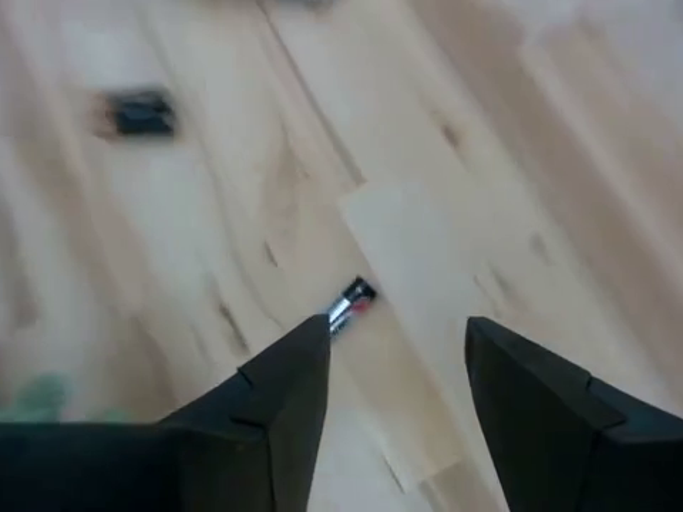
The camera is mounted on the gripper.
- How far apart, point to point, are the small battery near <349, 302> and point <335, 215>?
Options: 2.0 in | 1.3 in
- 2.0 in
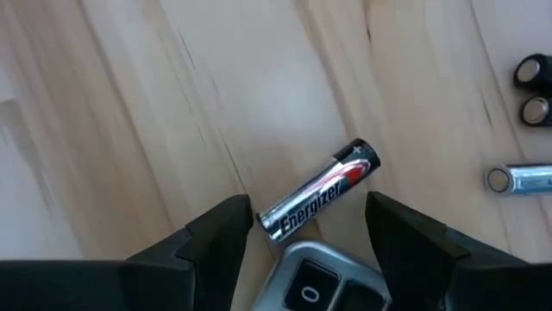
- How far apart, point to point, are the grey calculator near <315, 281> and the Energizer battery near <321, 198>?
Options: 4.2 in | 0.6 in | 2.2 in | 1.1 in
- 1.1 in
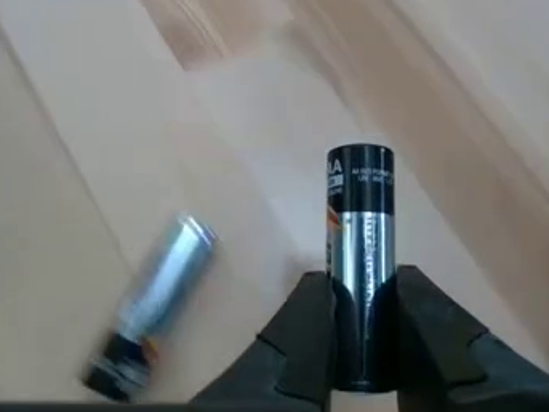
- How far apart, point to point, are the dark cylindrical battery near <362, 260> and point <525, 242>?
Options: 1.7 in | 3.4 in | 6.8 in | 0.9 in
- 3.4 in
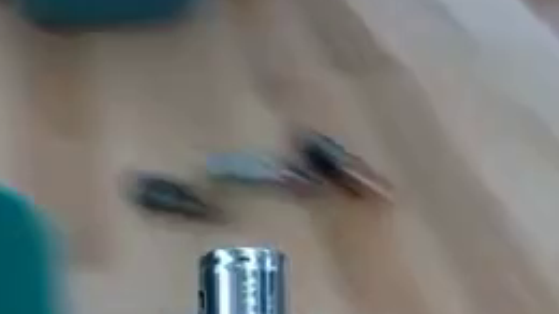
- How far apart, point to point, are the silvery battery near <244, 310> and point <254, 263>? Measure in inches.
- 0.3 in
